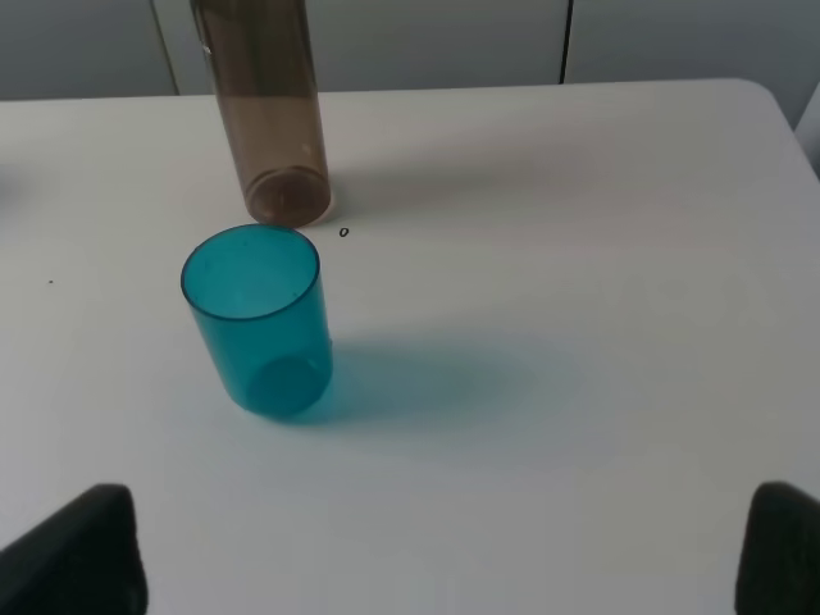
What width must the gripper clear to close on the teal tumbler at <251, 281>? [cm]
The teal tumbler at <251, 281>: about 6.2cm.
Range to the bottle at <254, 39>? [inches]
About 18.2in from the camera.
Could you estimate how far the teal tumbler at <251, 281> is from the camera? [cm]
Somewhere near 44.1cm.
